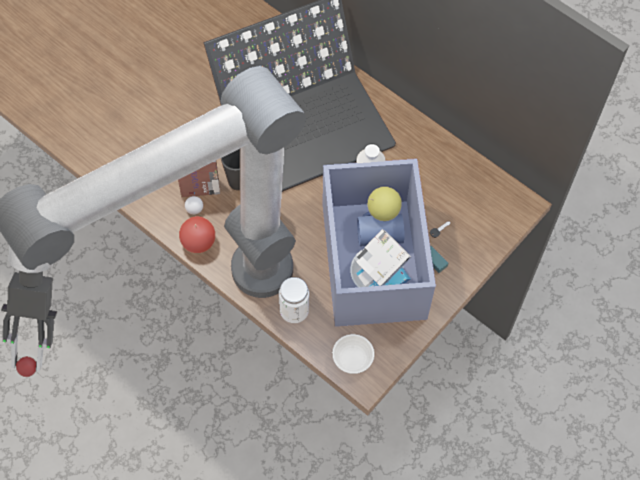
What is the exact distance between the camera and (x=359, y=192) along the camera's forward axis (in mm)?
2554

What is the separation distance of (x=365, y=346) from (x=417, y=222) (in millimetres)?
285

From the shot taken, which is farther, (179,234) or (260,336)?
(260,336)

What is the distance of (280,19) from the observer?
261.2 centimetres

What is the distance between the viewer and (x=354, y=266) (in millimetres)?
2506

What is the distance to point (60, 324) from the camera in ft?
11.162

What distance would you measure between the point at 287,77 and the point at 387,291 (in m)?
0.640

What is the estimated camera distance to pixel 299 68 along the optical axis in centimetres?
269.6

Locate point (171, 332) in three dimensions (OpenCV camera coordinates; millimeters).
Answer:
(-436, 272, 3395)

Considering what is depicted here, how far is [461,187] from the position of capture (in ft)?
8.636

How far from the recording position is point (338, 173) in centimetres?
247.2

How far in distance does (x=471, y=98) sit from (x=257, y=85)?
0.787m

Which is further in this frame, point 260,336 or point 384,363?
point 260,336

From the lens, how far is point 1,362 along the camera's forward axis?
3345 mm

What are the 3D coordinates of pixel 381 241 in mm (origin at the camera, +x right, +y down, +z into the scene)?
(128, 3, 2408)

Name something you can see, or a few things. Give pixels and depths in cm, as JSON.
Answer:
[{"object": "ball", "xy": [193, 205], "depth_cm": 256.0}]

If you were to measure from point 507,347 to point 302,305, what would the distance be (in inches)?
45.74

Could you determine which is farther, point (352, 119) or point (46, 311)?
point (352, 119)
